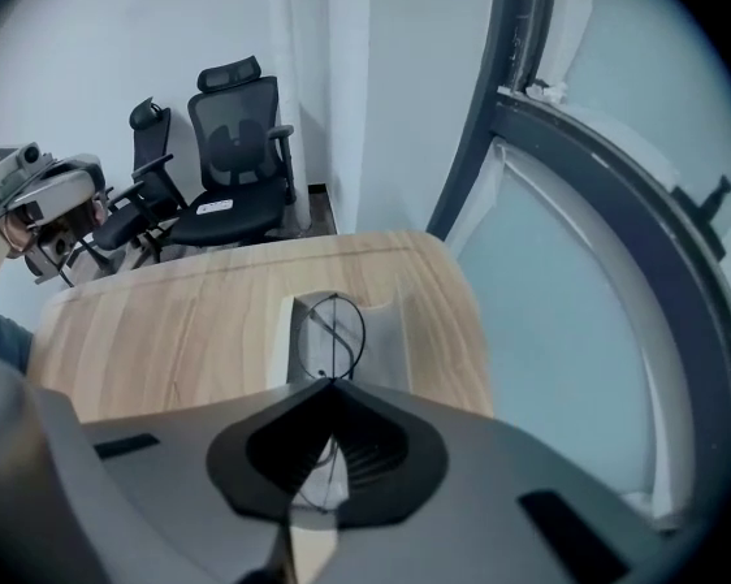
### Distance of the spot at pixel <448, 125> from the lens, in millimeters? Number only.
360

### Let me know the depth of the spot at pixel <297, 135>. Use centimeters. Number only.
80.4

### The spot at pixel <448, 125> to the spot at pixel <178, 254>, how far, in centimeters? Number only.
172.5

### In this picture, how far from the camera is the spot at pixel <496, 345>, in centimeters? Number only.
52.8

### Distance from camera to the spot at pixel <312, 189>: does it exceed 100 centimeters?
yes

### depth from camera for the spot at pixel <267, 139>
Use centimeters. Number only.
77.8

